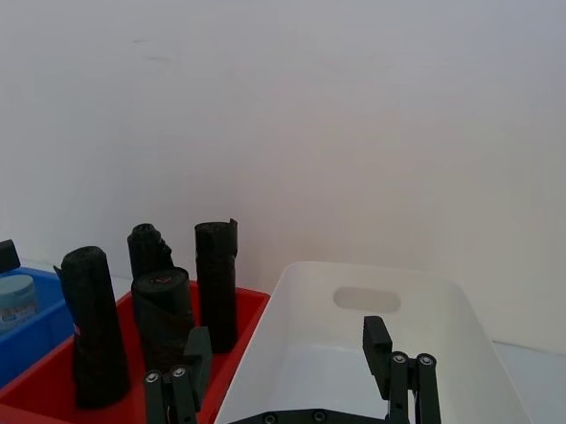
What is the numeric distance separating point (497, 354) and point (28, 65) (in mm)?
714

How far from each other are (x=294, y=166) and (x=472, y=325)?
278mm

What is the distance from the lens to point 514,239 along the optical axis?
454 millimetres

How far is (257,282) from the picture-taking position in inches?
22.69

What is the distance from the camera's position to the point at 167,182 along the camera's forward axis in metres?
0.566

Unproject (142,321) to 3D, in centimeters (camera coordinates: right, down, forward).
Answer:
(-11.4, 8.9, 30.2)

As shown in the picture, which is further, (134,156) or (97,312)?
(134,156)

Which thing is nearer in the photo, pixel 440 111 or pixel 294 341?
pixel 440 111

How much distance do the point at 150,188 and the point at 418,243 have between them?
396 millimetres

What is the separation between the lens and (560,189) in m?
0.424

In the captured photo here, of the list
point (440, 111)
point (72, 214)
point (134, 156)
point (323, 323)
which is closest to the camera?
point (440, 111)

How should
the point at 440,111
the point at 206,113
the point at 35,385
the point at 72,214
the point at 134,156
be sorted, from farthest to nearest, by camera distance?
the point at 72,214 > the point at 134,156 > the point at 206,113 > the point at 440,111 > the point at 35,385

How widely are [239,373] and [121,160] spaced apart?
1.379 feet

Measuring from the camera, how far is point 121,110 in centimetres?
55.2

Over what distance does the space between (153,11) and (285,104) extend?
0.216m

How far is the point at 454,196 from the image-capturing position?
458 mm

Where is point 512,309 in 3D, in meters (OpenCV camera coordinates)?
(0.294, 0.125, 0.481)

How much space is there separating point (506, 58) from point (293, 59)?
233 mm

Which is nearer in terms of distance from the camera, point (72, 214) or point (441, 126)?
point (441, 126)

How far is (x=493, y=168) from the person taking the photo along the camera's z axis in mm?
437

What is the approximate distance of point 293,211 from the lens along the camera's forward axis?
0.523 meters

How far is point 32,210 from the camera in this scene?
0.662m

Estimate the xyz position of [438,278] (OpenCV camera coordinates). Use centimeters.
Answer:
(17.3, 7.4, 42.1)
